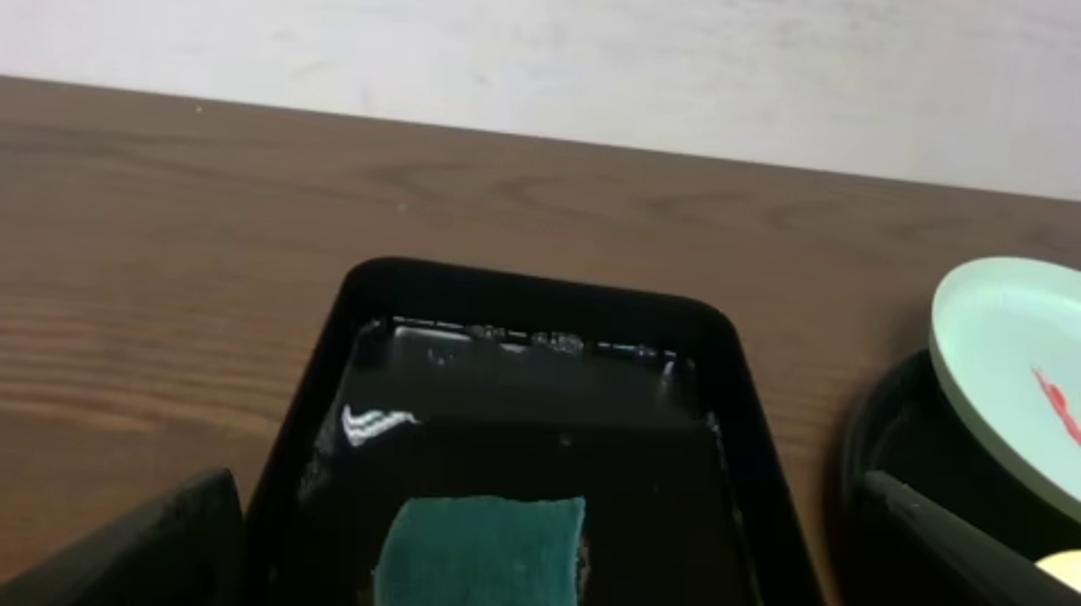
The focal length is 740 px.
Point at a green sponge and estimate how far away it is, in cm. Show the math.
Pixel: (489, 570)
Endpoints: (374, 575), (577, 575)
Apparent size = 577 - 374 = 203 px
Real size ≈ 7.0 cm
Depth = focal length * real size / apparent size = 740 * 7.0 / 203 = 25.5 cm
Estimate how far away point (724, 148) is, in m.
0.612
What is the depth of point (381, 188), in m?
0.483
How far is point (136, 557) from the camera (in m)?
0.071
